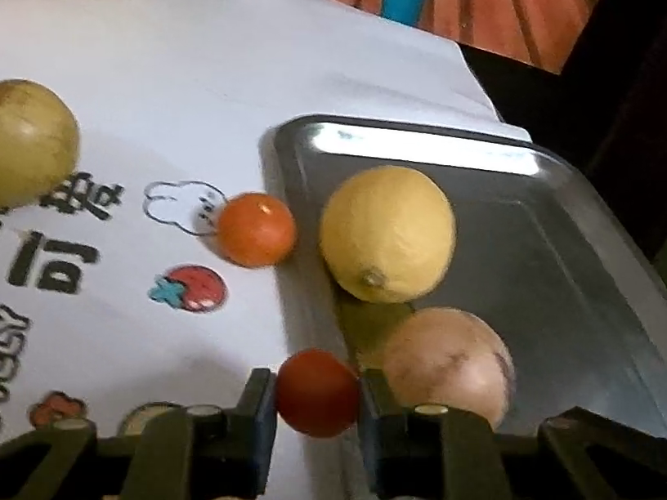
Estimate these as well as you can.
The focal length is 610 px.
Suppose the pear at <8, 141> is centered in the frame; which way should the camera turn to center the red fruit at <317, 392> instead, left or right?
right
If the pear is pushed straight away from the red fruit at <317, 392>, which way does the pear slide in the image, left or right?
left
